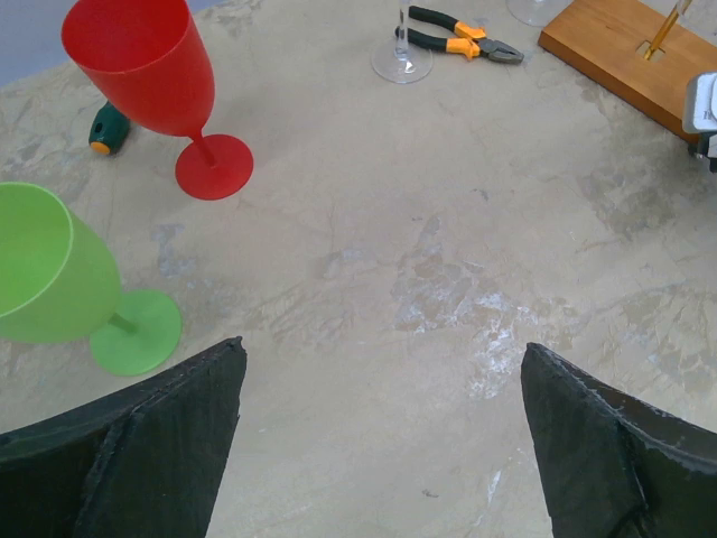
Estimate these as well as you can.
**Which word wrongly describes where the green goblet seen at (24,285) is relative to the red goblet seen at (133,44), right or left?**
right

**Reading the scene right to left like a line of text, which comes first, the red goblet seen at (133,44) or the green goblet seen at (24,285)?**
the red goblet

